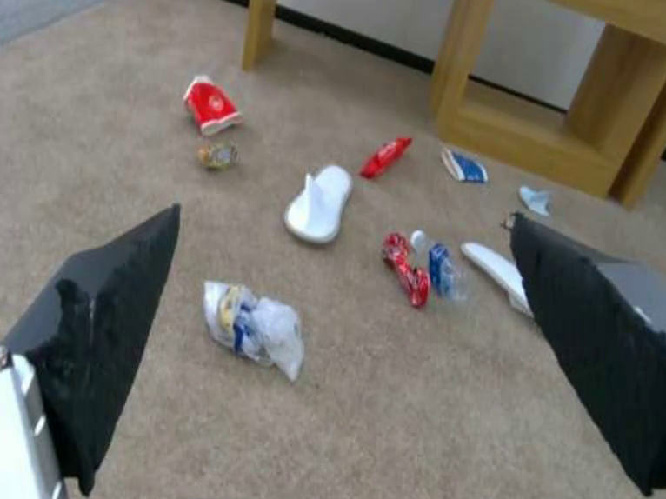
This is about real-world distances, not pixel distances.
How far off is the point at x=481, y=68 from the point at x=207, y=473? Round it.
1.86m
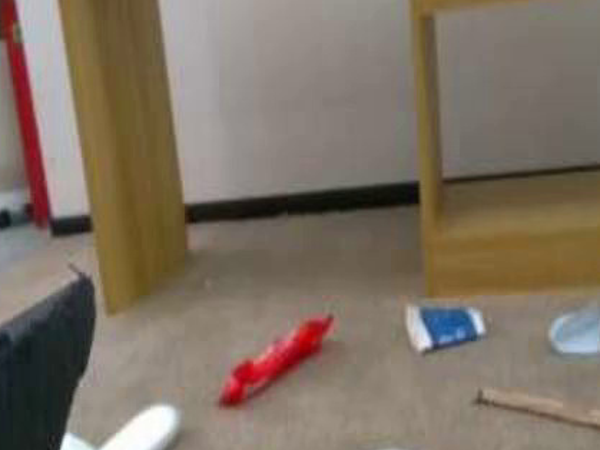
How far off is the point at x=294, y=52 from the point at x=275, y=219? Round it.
0.36m
